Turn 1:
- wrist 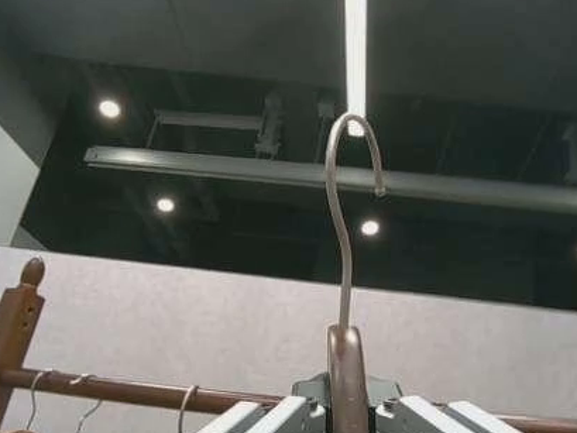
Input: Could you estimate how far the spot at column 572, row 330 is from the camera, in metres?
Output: about 2.26 m
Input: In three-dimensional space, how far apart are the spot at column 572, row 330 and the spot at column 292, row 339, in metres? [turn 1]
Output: about 1.19 m
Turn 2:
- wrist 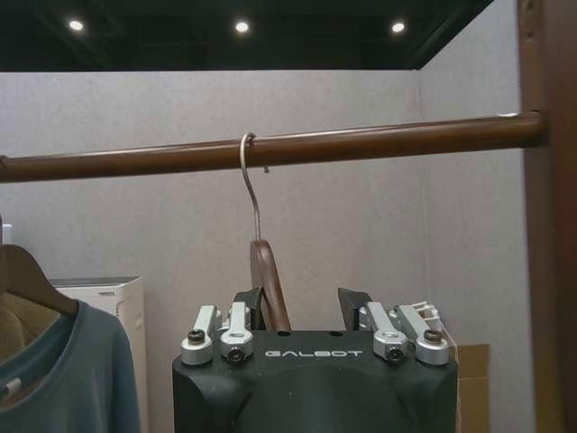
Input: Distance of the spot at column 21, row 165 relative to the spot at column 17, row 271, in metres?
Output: about 0.13 m
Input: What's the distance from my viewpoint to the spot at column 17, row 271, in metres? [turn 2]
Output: about 0.38 m
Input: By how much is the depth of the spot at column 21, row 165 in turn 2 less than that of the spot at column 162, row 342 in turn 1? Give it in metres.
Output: 2.08 m
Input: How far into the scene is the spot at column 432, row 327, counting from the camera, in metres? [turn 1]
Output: about 2.32 m
